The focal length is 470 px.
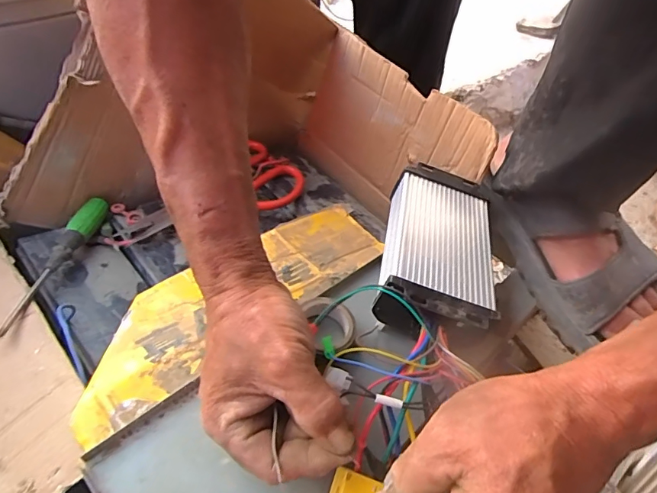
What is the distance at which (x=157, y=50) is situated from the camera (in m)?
0.270

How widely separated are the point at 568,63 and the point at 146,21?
0.876 feet

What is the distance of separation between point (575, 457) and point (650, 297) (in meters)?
0.281

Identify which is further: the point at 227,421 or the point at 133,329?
the point at 133,329

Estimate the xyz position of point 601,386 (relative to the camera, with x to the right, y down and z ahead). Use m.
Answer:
(0.121, 0.062, 0.203)

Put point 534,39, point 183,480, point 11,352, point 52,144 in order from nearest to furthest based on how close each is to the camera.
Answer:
1. point 183,480
2. point 11,352
3. point 52,144
4. point 534,39

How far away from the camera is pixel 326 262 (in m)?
0.449

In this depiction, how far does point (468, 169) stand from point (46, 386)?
398 mm

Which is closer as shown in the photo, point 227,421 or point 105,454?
point 227,421

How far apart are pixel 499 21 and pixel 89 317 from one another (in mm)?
1239

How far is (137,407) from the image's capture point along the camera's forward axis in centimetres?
32.0

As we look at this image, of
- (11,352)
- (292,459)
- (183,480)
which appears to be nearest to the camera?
(292,459)

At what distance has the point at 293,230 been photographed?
474 millimetres

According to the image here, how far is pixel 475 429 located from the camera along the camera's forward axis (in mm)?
208

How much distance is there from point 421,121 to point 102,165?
0.325m

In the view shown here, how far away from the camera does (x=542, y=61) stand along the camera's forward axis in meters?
1.072

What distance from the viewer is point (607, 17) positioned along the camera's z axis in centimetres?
26.1

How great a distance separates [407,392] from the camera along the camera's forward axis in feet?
1.028

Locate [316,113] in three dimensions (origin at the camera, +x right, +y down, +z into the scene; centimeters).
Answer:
(-1.5, -17.3, 60.8)

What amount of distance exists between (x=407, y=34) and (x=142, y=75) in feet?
1.363

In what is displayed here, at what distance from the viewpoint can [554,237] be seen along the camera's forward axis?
43.4 cm

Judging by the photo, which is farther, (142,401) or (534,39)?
(534,39)

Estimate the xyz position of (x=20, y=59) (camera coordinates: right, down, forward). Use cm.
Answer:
(-30.0, -18.3, 46.7)
